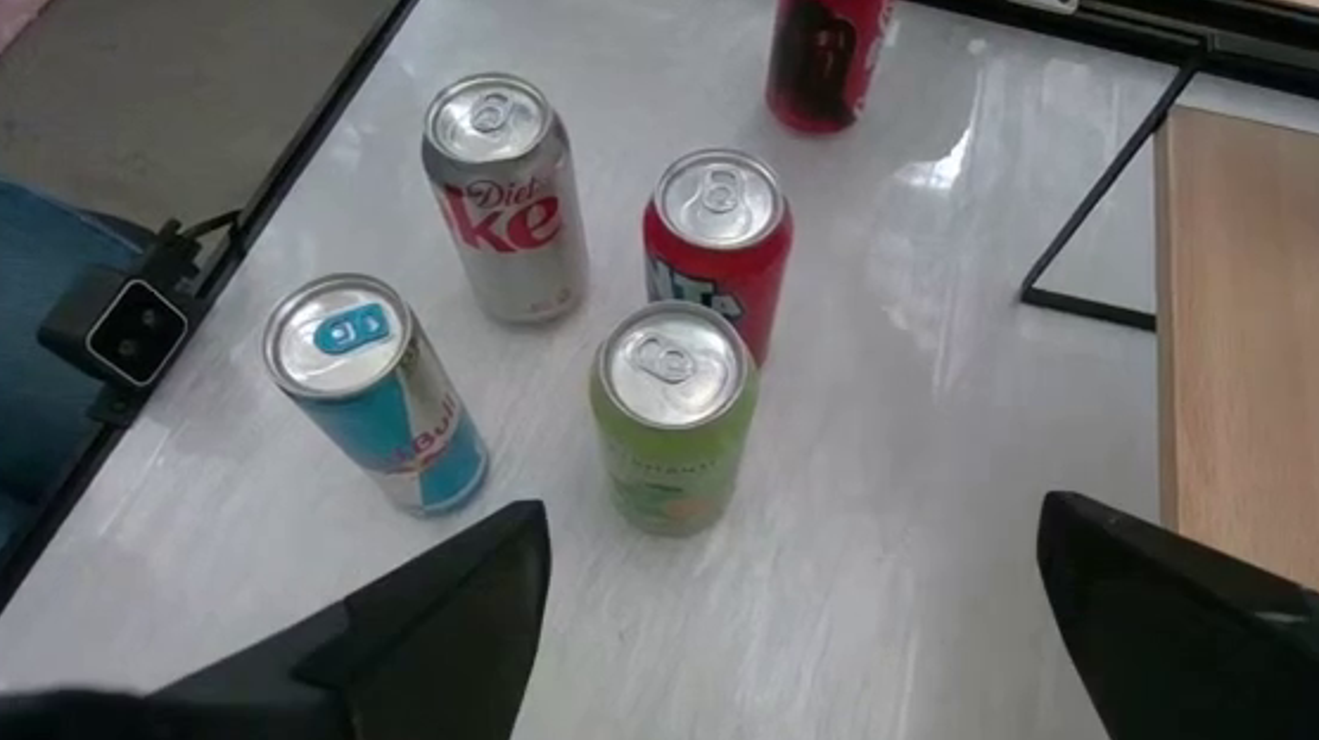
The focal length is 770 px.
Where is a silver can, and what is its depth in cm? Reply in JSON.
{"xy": [499, 164], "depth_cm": 32.4}
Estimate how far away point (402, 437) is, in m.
0.30
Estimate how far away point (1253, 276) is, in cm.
29.5
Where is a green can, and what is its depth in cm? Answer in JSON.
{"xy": [672, 371], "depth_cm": 28.8}
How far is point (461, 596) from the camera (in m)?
0.08
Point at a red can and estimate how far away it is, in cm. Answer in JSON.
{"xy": [715, 212], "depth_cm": 31.8}
